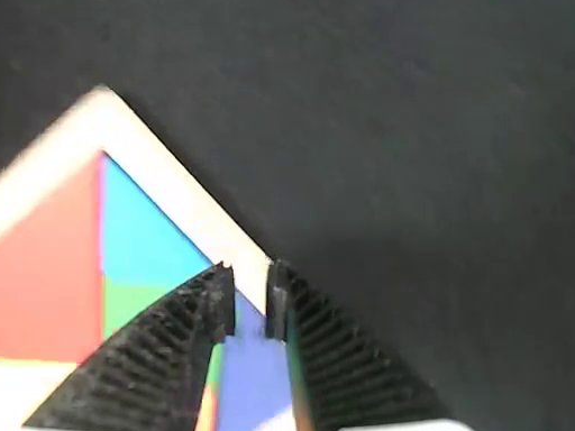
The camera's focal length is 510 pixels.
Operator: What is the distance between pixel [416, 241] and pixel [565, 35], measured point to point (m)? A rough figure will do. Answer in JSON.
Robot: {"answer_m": 0.07}
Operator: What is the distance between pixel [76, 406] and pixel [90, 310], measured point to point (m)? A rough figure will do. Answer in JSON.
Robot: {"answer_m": 0.08}
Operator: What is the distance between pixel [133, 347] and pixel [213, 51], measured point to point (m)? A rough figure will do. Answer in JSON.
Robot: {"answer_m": 0.08}
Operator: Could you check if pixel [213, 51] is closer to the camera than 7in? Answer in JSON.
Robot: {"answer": true}
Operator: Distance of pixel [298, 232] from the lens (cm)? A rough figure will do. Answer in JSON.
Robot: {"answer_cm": 16}
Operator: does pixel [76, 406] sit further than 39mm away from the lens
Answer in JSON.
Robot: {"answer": true}
